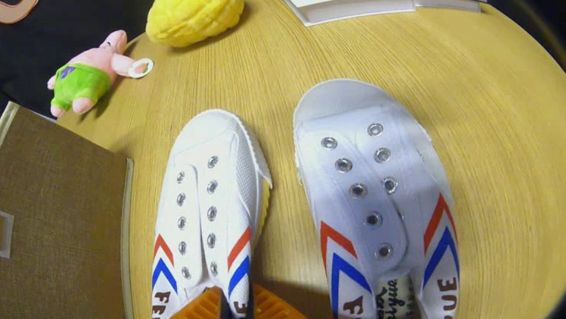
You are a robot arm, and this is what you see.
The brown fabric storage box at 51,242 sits 12 centimeters from the camera.
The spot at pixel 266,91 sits 25 centimeters from the camera.
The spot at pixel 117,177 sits 24 centimeters from the camera.
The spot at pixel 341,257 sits 11 centimeters from the camera.
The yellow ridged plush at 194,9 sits 26 centimeters from the camera.
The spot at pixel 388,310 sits 10 centimeters from the camera.
